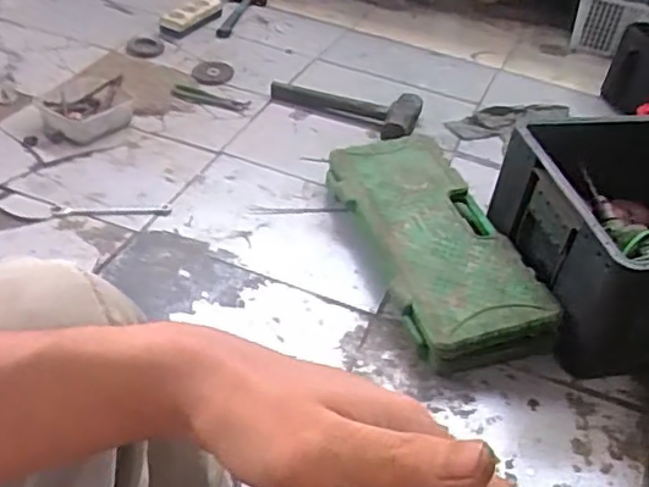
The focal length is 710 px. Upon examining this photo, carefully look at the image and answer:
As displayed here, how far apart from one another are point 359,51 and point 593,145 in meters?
0.71

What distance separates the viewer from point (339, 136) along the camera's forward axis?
1.44 m

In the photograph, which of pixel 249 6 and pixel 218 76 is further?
pixel 249 6

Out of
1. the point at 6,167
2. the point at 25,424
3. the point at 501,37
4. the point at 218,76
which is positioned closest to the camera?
the point at 25,424

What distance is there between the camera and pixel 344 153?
1.29m

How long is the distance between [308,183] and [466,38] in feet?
2.64

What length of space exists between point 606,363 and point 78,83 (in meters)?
1.11

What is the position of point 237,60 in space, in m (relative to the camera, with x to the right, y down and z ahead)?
(-0.200, -0.423, 1.645)

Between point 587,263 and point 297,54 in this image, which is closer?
point 587,263

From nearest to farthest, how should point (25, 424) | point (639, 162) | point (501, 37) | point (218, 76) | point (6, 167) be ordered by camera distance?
point (25, 424) → point (639, 162) → point (6, 167) → point (218, 76) → point (501, 37)

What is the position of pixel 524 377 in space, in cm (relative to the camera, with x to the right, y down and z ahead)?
(28.2, 18.9, 99.2)

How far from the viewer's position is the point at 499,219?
1234 mm

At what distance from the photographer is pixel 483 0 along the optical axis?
207.0cm

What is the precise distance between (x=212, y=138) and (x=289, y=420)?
1.21 metres

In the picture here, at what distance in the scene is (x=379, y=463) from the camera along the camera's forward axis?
0.21 meters

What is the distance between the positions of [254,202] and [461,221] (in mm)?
368

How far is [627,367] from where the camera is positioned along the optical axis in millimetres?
1012

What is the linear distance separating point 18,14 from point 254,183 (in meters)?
0.86

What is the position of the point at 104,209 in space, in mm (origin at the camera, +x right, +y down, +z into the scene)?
(-367, -57, 1198)

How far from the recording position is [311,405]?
0.23m

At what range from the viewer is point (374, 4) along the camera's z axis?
1932 mm

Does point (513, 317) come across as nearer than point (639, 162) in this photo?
Yes

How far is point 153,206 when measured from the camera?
1.20m
